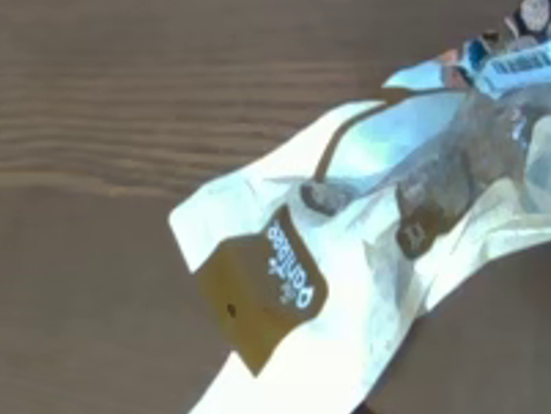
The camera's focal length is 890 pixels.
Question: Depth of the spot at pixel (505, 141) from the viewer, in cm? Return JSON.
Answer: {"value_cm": 39.8}

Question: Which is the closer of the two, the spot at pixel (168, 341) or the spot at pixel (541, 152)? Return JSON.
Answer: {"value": "spot at pixel (541, 152)"}

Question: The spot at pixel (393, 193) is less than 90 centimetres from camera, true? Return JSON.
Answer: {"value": true}

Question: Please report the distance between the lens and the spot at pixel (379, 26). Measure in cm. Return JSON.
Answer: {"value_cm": 49.4}

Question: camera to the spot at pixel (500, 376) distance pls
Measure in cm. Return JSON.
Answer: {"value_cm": 40.4}

